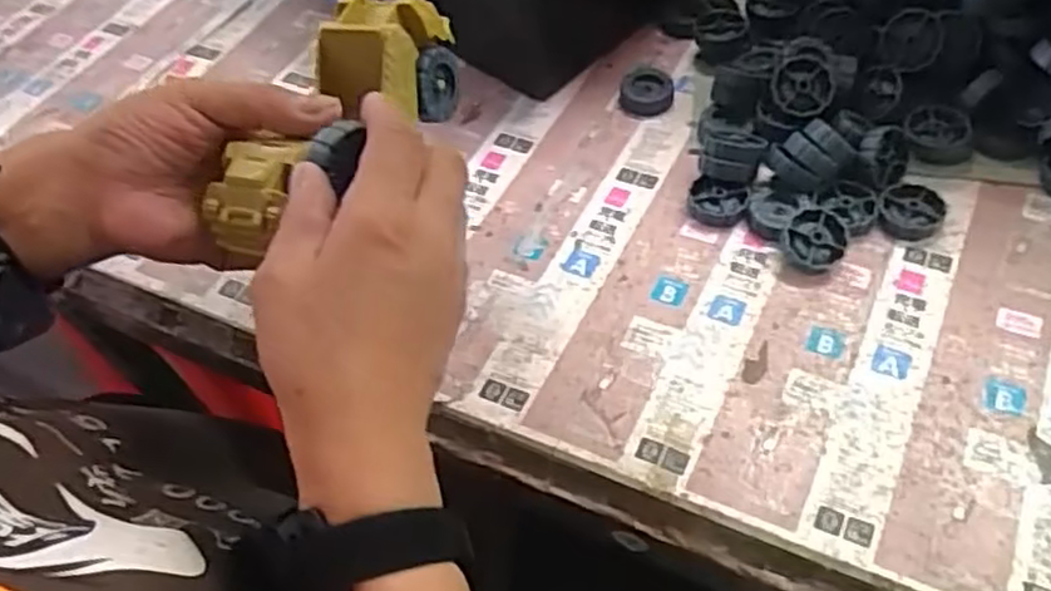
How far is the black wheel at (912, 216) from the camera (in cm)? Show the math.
Edge pixels: (877, 212), (947, 212)
True size ≈ 4.3 cm
Size in pixels = 947 - 877 = 70 px
Focal length ≈ 830 px
Depth = focal length × true size / size in pixels = 830 × 4.3 / 70 = 51.0 cm
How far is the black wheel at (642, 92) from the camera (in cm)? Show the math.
Edge pixels: (618, 92), (674, 92)
True size ≈ 4.1 cm
Size in pixels = 674 - 618 = 56 px
Depth = focal length × true size / size in pixels = 830 × 4.1 / 56 = 60.8 cm
